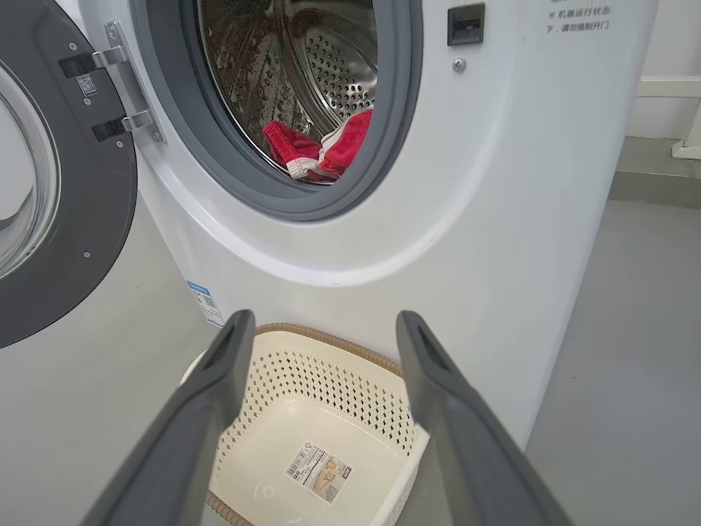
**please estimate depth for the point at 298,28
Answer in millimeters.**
700 millimeters

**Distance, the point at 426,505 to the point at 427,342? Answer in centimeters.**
43.6 centimeters

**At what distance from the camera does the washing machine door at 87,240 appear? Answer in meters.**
0.440 meters

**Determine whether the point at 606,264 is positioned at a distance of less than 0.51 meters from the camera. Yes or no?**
No

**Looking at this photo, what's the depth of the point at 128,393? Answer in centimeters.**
62.7 centimeters

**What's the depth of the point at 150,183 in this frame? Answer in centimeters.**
53.3 centimeters

